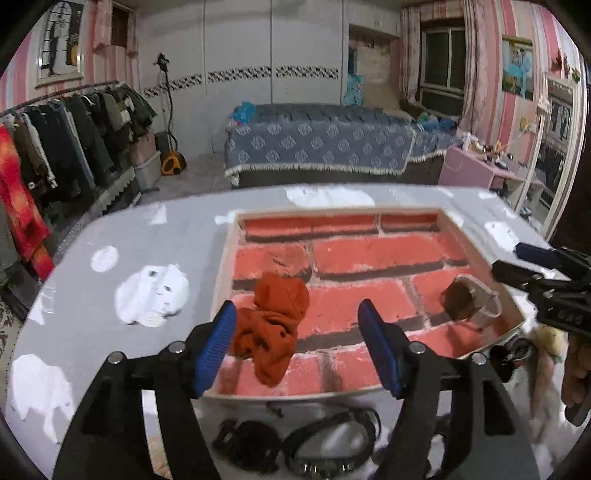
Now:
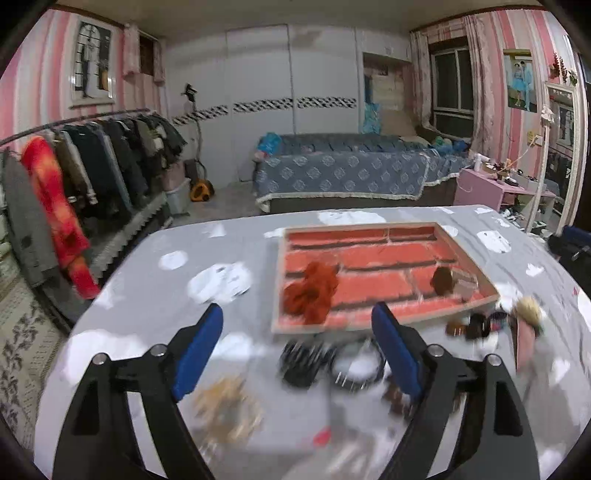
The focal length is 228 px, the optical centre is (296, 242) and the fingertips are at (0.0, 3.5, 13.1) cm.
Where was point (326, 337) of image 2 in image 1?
[286, 405]
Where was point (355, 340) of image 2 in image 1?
[332, 415]
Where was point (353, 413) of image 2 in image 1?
out of view
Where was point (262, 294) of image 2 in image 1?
[199, 315]
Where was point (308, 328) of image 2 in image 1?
[258, 394]
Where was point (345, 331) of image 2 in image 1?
[316, 395]
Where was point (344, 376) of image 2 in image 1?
[313, 467]
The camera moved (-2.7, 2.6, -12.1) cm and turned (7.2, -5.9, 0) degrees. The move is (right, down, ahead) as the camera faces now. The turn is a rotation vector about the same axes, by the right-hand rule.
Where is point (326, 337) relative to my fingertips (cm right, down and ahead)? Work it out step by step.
Same point in image 1: (286, 405)
Lens distortion: too large to triangulate
Depth by eye ≈ 23.6 cm
Right of the camera ≈ 3.3 cm
Down from the camera ≈ 10.5 cm
Offset = (right, down, depth) − fingertips = (3.3, 10.5, 23.6) − (0.0, 3.5, 13.1) = (3.3, 7.0, 10.5) cm
Between the fingers? no
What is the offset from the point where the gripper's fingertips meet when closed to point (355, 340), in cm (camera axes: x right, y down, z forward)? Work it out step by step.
Same point in image 1: (332, 415)
Lens distortion: too large to triangulate
Depth by eye ≈ 22.4 cm
Right of the camera ≈ 6.4 cm
Down from the camera ≈ 10.6 cm
Offset = (right, down, depth) − fingertips = (6.4, 10.6, 22.4) − (0.0, 3.5, 13.1) = (6.4, 7.1, 9.3) cm
Between the fingers? no
